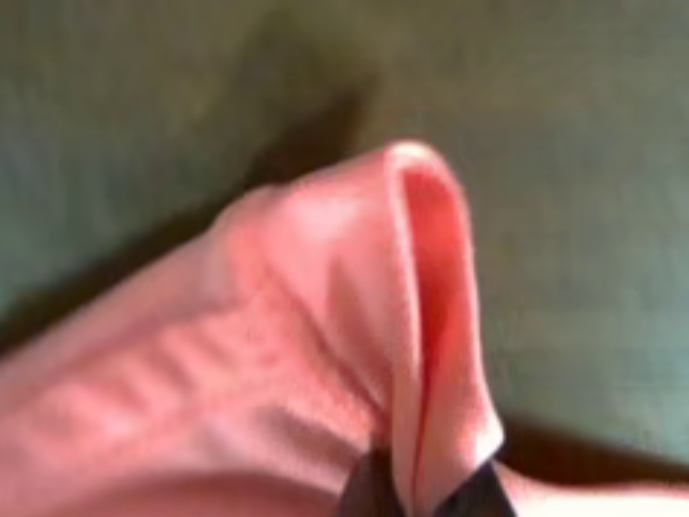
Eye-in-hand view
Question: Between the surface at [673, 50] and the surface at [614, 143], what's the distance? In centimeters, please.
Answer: 1.1 cm.

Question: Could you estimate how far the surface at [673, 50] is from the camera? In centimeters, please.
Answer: 8.9 cm.

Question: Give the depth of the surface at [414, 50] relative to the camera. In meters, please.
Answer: 0.090 m.

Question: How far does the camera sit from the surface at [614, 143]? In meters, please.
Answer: 0.093 m.

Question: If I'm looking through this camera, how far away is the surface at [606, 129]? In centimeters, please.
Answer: 9.2 cm.

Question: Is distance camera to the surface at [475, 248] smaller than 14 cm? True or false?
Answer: True.

